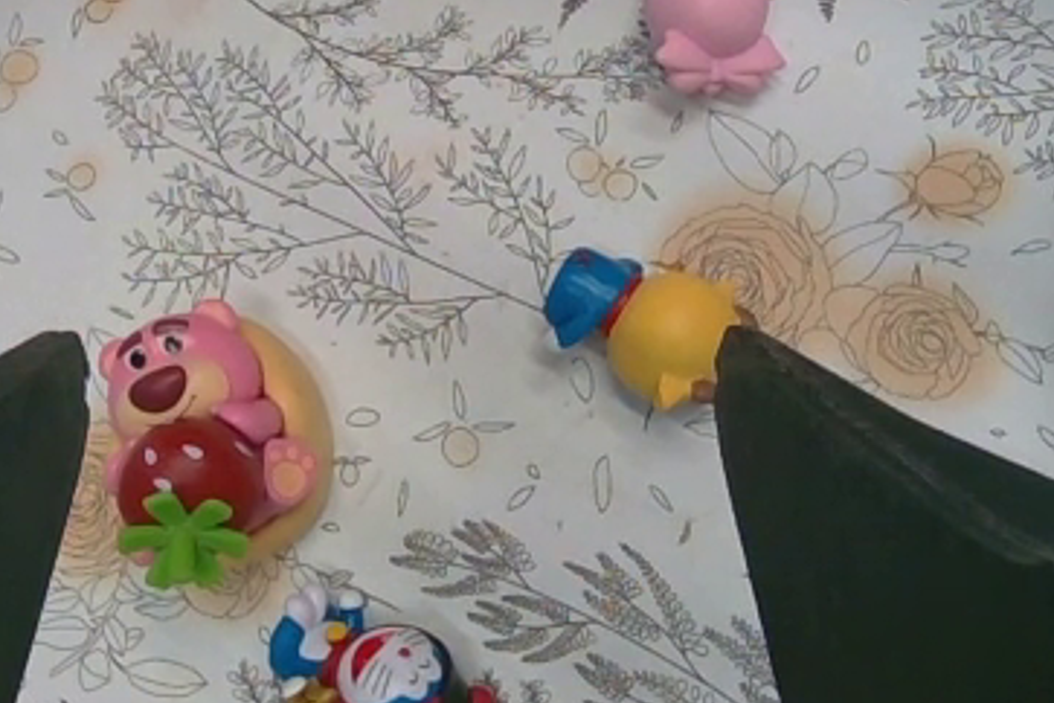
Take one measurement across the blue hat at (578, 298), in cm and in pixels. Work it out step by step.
Physical size ≈ 2.0 cm
Opposite edges: (554, 331), (608, 259)
Size in pixels = √((608 − 554)² + (331 − 259)²) = 90 px
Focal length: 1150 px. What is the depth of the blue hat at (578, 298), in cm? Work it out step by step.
Depth = focal length × physical size / size in pixels = 1150 × 2.0 / 90 = 25.6 cm
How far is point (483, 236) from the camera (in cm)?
29.0
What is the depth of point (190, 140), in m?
0.317
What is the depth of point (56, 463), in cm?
13.4
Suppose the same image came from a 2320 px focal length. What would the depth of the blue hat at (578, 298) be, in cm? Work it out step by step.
Depth = focal length × physical size / size in pixels = 2320 × 2.0 / 90 = 51.6 cm
